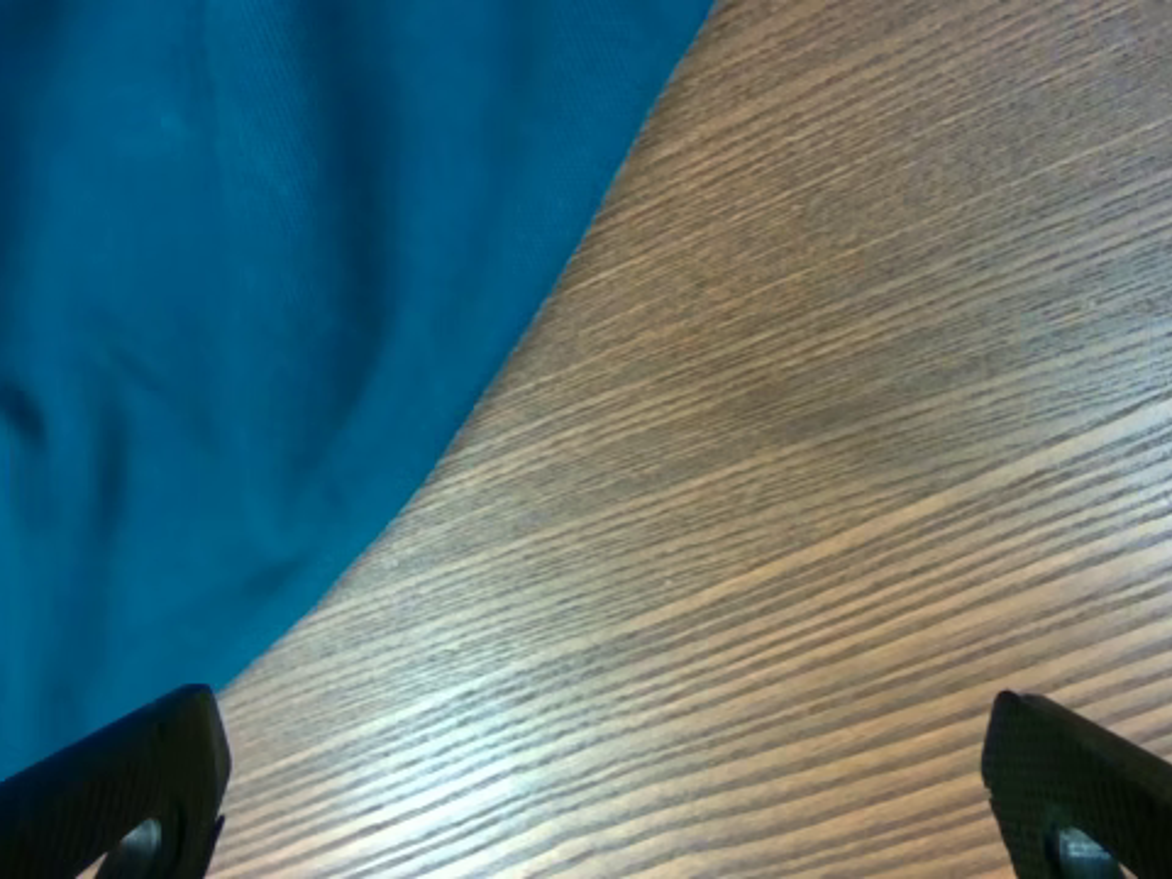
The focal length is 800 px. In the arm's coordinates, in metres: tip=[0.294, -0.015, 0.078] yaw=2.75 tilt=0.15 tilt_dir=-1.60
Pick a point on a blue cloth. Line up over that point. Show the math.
Blue cloth: at (220, 211)
Spot straight below the gripper: (645, 478)
Gap right in the image ≈ -0.091 m
Gap up in the image ≈ 0.059 m
Image right, in the arm's axes = (cos(yaw), sin(yaw)) = (cos(2.75), sin(2.75)) = (-0.924, 0.382)
Image up, in the arm's axes = (-sin(yaw), cos(yaw)) = (-0.382, -0.924)
Move = gap right * image right + gap up * image up = -0.091 * (-0.924, 0.382) + 0.059 * (-0.382, -0.924) = (0.062, -0.089) m
Goal = tip + move = (0.294, -0.015) + (0.062, -0.089) = (0.356, -0.104) m
Length of the move = sqrt(0.062^2 + (-0.089)^2) = 0.108 m
Lined up to begin with (within 0.02 m)? 0.108 >= 0.02, so no
